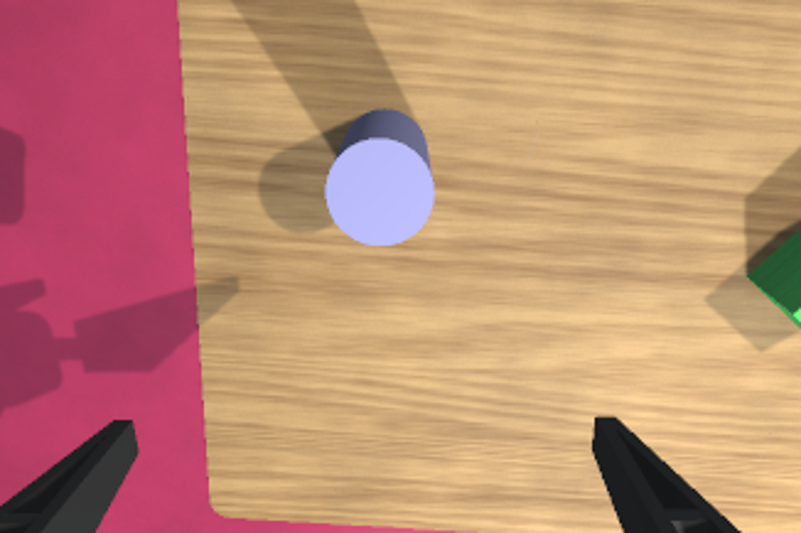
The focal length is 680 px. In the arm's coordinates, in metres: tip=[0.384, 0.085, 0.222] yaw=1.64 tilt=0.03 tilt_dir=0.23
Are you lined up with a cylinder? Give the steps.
Cylinder: pixel (382, 180)
Where the gripper would land: (383, 213)
Error right in the picture ~ -0.001 m
Error up in the picture ~ 0.012 m
Picture right, in the arm's axes = (cos(yaw), sin(yaw)) = (cos(1.64), sin(1.64)) = (-0.069, 0.998)
Picture up, in the arm's axes = (-sin(yaw), cos(yaw)) = (-0.998, -0.069)
Move = error right * picture right + error up * picture up = -0.001 * (-0.069, 0.998) + 0.012 * (-0.998, -0.069) = (-0.012, -0.002) m
Goal = tip + move = (0.384, 0.085) + (-0.012, -0.002) = (0.372, 0.083) m
Distance to move = sqrt((-0.012)**2 + (-0.002)**2) = 0.012 m
Lined up (within 0.02 m)? 0.012 < 0.02, so yes
